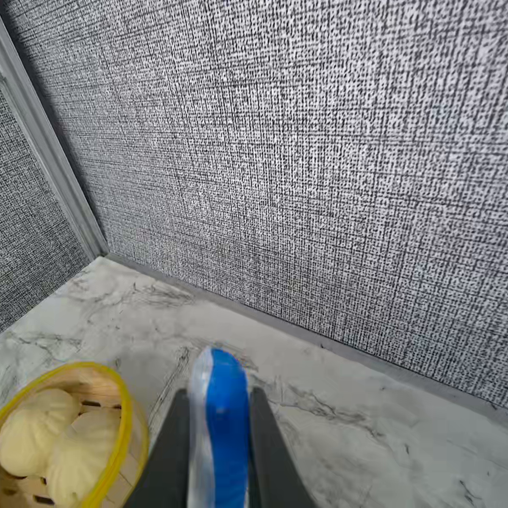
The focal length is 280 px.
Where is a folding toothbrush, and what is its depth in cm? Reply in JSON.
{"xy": [222, 440], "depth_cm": 7.7}
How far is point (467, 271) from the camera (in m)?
0.252
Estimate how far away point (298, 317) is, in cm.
40.1
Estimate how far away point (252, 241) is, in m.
0.396
